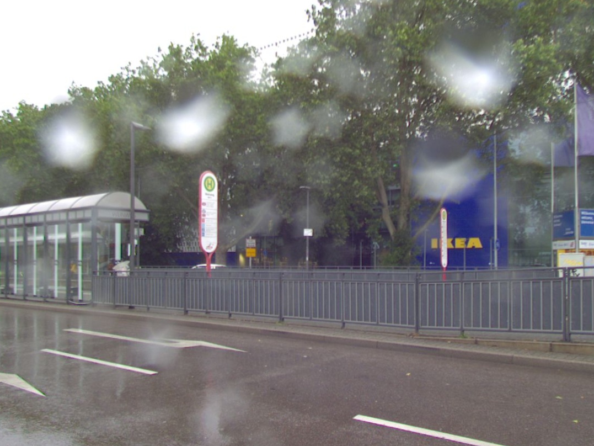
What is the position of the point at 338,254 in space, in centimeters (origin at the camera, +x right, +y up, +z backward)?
(455, -337, -5978)

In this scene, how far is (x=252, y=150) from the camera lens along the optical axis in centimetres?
4528

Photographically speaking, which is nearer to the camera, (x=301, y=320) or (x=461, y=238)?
(x=301, y=320)

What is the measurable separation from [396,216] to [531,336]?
28669 mm

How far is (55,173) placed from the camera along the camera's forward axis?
6299 cm

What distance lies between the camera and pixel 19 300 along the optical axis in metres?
17.6

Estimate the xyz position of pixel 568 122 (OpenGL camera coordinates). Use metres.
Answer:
(13.04, 4.68, -26.92)

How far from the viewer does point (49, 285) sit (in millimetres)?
16170

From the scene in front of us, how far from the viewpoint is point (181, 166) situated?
1652 inches

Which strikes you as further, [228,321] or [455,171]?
[455,171]

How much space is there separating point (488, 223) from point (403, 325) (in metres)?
52.5

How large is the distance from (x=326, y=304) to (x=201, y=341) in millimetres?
3407

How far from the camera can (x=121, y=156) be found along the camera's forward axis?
144ft

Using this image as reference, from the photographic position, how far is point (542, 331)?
7386 mm

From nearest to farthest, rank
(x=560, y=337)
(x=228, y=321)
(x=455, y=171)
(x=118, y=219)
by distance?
1. (x=560, y=337)
2. (x=228, y=321)
3. (x=118, y=219)
4. (x=455, y=171)

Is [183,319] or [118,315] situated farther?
[118,315]

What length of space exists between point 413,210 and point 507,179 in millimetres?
8481

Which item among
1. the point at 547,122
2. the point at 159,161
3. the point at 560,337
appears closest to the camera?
the point at 560,337

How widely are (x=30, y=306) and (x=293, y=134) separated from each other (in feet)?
74.2

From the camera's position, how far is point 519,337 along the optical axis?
302 inches

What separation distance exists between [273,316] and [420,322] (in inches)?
122

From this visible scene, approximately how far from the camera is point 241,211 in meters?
43.3

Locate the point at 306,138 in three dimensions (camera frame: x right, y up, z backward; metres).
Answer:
(0.60, 5.10, -34.49)
